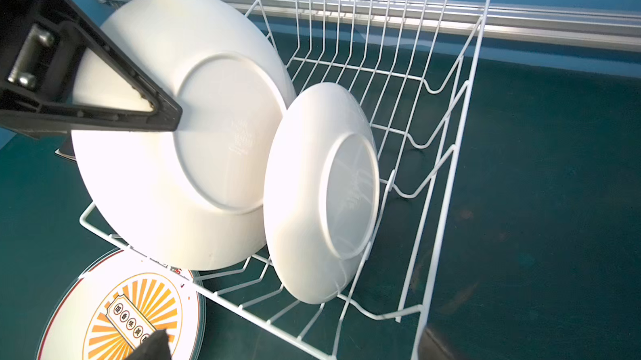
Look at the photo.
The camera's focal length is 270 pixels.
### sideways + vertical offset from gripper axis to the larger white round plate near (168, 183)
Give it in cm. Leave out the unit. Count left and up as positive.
7.2, 1.4

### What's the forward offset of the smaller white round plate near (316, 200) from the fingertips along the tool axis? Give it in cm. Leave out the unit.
12.5

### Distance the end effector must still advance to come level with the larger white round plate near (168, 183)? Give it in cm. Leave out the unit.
8.9

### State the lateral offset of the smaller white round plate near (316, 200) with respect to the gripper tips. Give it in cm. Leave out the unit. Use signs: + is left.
-2.5

